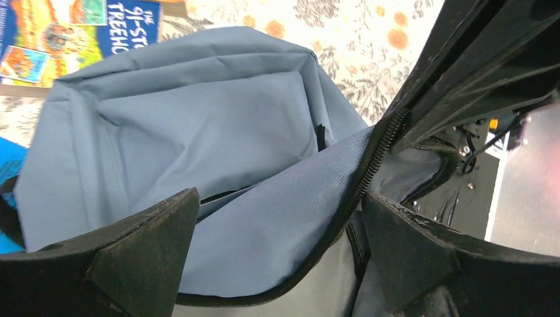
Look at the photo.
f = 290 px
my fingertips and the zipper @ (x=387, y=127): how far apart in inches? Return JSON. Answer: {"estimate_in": 2.6}
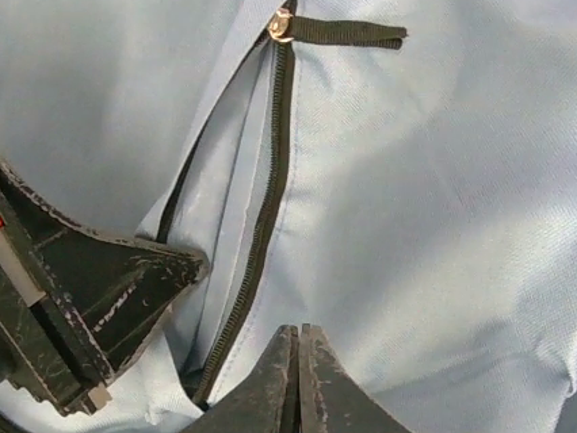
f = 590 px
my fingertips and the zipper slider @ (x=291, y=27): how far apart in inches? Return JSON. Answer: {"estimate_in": 6.2}
